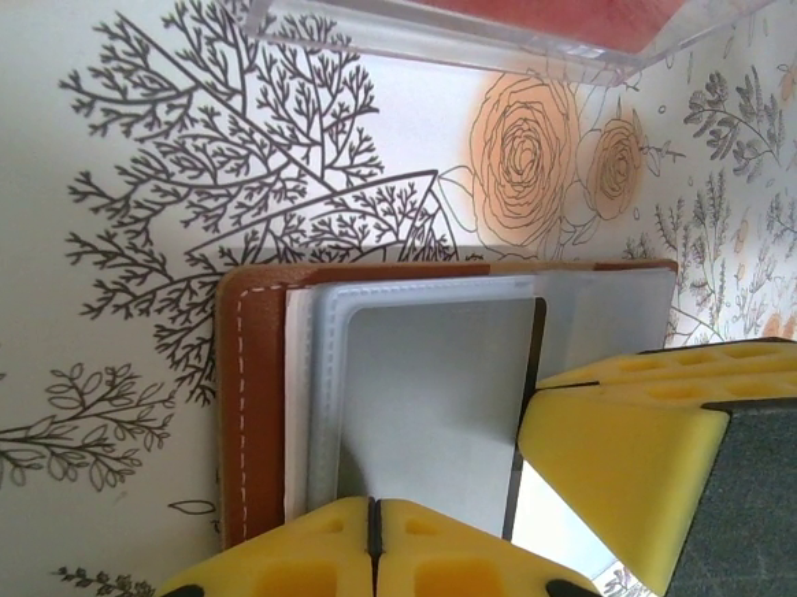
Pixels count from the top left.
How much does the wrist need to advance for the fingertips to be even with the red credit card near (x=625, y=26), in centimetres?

6.2 centimetres.

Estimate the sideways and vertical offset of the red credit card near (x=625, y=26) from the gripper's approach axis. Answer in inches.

Right 2.1 inches, up 3.2 inches.

